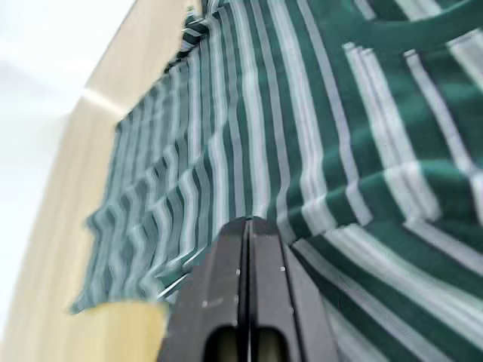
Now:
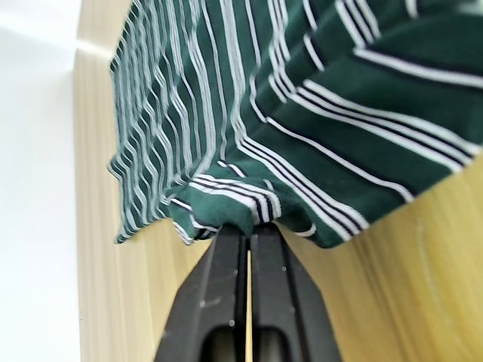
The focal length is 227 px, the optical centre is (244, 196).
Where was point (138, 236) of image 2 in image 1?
[99, 310]
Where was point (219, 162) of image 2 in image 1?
hidden
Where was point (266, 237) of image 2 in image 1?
on the gripper
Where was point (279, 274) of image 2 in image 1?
on the gripper
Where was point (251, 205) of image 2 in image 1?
out of view
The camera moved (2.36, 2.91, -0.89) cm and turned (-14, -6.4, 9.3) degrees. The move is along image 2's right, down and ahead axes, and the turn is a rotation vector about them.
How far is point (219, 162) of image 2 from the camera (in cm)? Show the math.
Match in image 1: hidden, so can't triangulate
Estimated depth ≈ 14.0 cm
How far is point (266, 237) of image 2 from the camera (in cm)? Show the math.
Match in image 1: it moves with the camera, so can't triangulate
Estimated depth ≈ 7.8 cm
